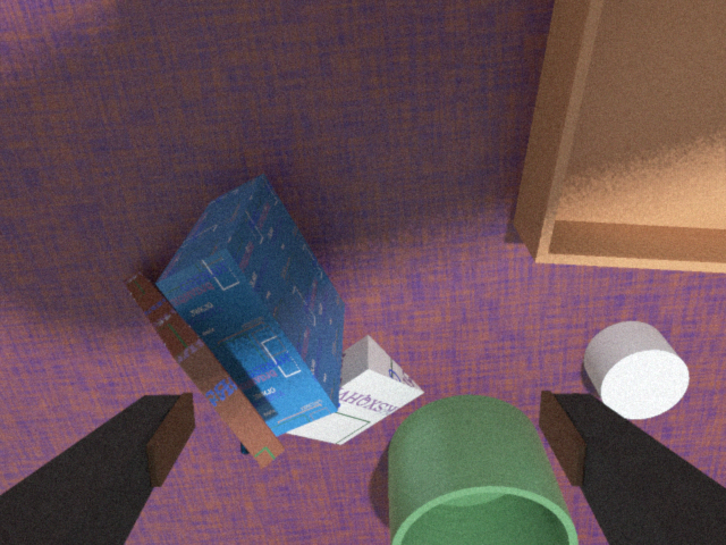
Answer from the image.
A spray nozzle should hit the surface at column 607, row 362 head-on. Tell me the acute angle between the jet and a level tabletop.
around 1 deg
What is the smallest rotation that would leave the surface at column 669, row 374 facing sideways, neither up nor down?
around 90 deg
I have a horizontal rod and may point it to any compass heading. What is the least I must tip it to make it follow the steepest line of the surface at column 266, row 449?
around 33 deg
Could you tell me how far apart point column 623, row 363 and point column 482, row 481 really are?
around 106 mm
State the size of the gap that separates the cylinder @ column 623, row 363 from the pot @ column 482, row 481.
around 49 mm
